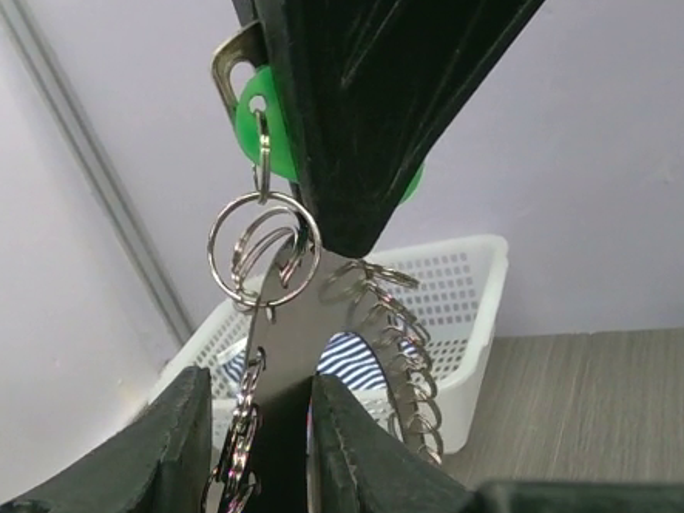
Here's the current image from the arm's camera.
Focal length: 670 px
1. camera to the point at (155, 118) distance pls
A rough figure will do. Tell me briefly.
Along the camera's viewing axis, the point at (155, 118) is 33 inches out.
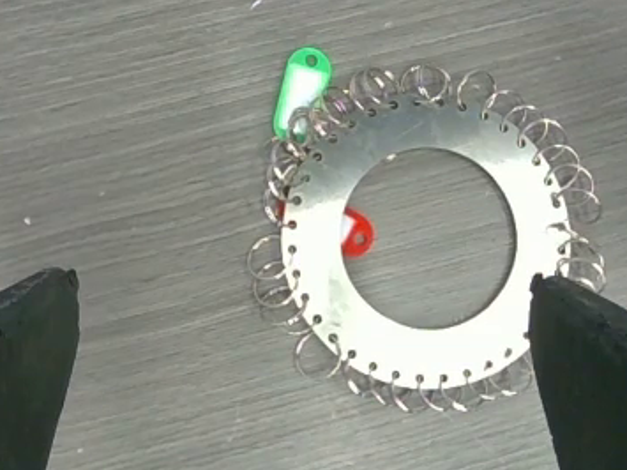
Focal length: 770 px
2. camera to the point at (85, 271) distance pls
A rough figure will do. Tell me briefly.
Along the camera's viewing axis, the point at (85, 271) is 14 inches out.
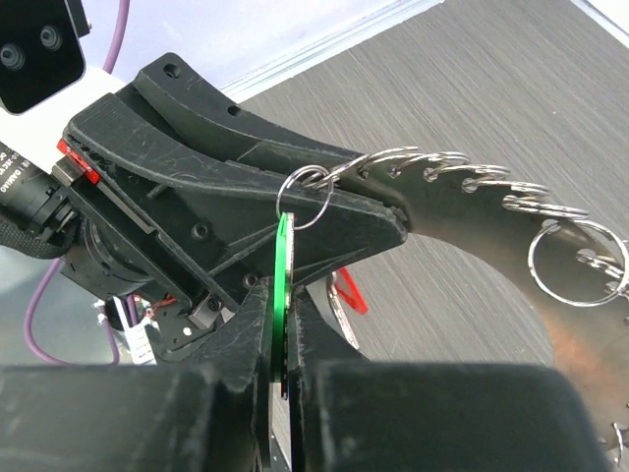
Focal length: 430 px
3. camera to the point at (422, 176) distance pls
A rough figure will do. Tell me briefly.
Along the camera's viewing axis, the point at (422, 176) is 5 inches out.
